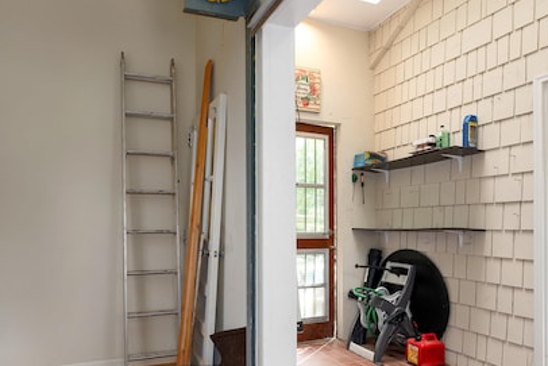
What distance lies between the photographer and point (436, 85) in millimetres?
3792

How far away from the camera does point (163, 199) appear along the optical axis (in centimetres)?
346

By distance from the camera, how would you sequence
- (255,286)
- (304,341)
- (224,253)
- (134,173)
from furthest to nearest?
(304,341) > (134,173) > (224,253) > (255,286)

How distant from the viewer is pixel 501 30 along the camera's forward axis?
3224 millimetres

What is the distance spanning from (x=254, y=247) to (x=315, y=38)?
2880 millimetres

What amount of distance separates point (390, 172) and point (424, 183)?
477 millimetres

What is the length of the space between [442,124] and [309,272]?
6.24 ft

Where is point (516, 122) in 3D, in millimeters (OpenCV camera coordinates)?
(1784, -443, 3101)

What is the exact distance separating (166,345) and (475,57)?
356cm

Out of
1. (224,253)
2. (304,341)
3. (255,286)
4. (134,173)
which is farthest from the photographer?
(304,341)

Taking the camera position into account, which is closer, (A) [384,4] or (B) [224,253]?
(B) [224,253]

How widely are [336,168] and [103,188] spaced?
2375 mm

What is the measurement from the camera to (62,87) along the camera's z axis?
318cm

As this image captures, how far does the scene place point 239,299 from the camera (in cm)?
248

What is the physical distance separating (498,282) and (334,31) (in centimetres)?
292

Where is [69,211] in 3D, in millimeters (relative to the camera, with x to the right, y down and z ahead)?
(-1687, 235, 3125)

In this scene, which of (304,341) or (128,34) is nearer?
(128,34)

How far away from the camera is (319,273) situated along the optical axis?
4.21 metres

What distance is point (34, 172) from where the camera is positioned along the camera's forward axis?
304 centimetres

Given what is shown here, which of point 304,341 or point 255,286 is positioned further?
point 304,341

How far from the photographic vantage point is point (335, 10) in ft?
13.6

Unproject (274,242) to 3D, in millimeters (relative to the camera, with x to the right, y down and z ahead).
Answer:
(-3, 319, 2095)

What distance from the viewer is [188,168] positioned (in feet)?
11.6
